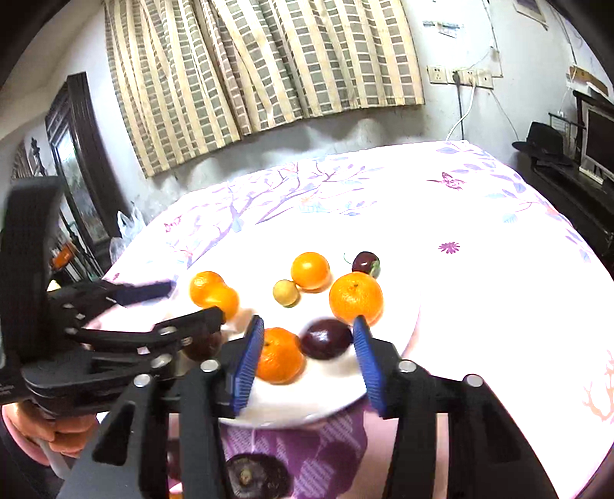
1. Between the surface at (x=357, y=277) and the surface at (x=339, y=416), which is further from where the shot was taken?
the surface at (x=357, y=277)
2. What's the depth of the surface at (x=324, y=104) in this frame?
76.3cm
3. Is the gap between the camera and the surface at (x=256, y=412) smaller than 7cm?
nope
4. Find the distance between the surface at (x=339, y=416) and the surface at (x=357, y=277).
10.7cm
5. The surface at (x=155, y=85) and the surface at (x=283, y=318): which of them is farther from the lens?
the surface at (x=155, y=85)
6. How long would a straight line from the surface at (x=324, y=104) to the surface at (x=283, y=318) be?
85.9cm
